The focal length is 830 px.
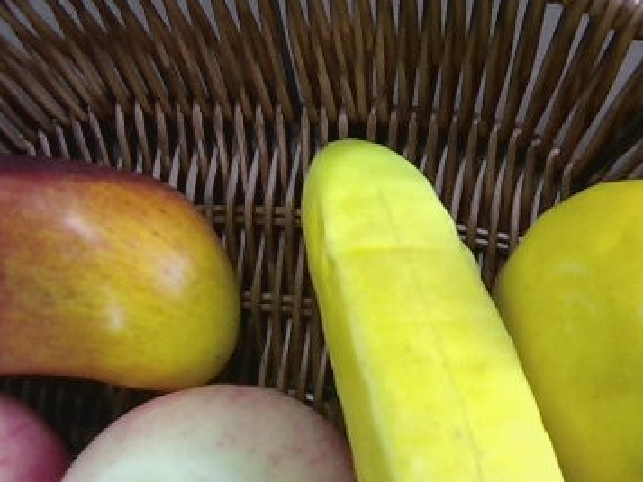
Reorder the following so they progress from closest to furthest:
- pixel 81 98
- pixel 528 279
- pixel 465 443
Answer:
1. pixel 465 443
2. pixel 528 279
3. pixel 81 98

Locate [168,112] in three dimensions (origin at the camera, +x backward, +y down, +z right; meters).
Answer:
(-0.248, -0.038, -0.045)

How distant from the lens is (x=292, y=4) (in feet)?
0.690

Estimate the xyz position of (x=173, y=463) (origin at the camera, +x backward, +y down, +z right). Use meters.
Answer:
(-0.184, 0.047, -0.031)

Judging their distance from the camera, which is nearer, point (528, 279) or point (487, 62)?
point (528, 279)

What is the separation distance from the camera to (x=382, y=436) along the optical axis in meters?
0.151

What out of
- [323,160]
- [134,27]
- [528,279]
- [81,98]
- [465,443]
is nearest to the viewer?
[465,443]

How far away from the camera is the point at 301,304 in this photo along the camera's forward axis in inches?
9.53

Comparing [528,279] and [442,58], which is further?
[442,58]

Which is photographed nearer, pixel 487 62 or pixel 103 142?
pixel 487 62

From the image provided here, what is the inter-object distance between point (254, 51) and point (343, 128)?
32 mm

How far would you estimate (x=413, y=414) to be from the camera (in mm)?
150

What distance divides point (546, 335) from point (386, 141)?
0.091 metres

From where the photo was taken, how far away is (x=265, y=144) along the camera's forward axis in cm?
24.3

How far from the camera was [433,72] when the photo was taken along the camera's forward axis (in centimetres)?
22.0

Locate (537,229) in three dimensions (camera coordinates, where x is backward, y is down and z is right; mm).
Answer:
(-181, -3, 48)

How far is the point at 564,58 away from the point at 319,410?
118 millimetres

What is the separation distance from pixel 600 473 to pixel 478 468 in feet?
0.096

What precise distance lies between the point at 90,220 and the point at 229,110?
5.7cm

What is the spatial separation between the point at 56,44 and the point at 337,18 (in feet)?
0.269

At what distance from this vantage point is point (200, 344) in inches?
8.34

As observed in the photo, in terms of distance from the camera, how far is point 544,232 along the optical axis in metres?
0.177

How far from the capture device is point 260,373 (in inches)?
9.61
